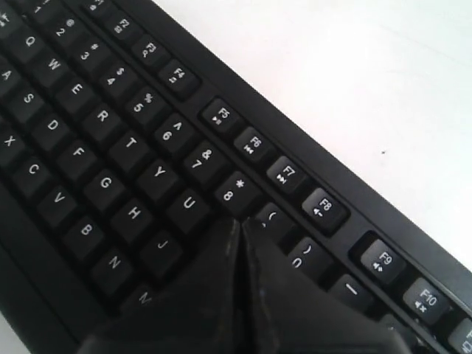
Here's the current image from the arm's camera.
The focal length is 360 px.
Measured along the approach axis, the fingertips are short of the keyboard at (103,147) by 2.1 inches.
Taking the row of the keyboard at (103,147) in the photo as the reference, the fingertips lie below it.
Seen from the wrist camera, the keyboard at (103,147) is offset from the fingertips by 2.3 inches left.
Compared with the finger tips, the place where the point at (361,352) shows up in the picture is lower.
